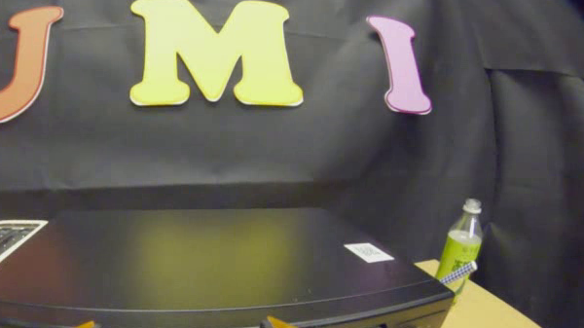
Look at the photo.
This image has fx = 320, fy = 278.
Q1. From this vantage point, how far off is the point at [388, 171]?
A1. 76.7 centimetres

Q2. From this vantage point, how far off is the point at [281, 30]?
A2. 69.5 centimetres

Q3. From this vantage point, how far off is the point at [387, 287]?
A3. 18.0 centimetres

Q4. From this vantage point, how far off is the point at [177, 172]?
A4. 55.9 centimetres

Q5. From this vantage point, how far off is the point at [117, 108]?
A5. 52.9 centimetres

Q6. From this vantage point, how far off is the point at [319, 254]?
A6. 22.6 centimetres

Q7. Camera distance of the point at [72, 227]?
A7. 22.2 centimetres

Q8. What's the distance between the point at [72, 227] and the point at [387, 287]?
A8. 25.7 centimetres

